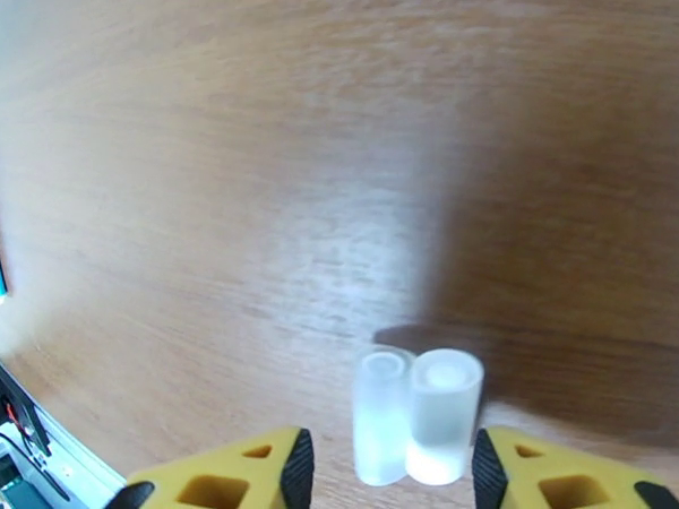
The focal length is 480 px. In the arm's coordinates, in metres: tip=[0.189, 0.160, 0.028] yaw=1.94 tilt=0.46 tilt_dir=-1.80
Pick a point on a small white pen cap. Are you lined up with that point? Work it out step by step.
Small white pen cap: pixel (383, 369)
Spot straight below the gripper: (422, 427)
Gap right in the image ≈ -0.012 m
Gap up in the image ≈ 0.009 m
Image right, in the arm's axes = (cos(yaw), sin(yaw)) = (cos(1.94), sin(1.94)) = (-0.361, 0.933)
Image up, in the arm's axes = (-sin(yaw), cos(yaw)) = (-0.933, -0.361)
Move = gap right × image right + gap up × image up = -0.012 × (-0.361, 0.933) + 0.009 × (-0.933, -0.361) = (-0.004, -0.014) m
New position = tip + move = (0.189, 0.160) + (-0.004, -0.014) = (0.185, 0.146) m
Distance to move = √((-0.004)² + (-0.014)²) = 0.015 m
Lined up (within 0.02 m)? 0.015 < 0.02, so yes
